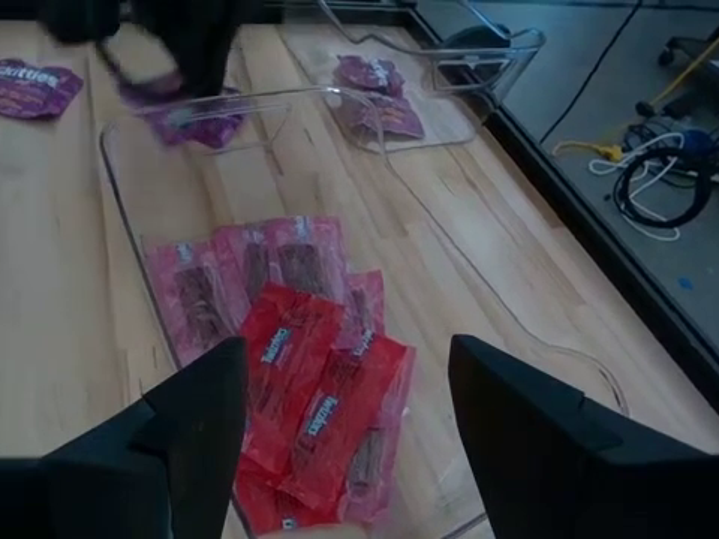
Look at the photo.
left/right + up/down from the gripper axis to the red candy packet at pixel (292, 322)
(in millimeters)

10 mm left, 78 mm down

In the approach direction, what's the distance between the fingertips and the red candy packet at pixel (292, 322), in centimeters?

17.4 cm

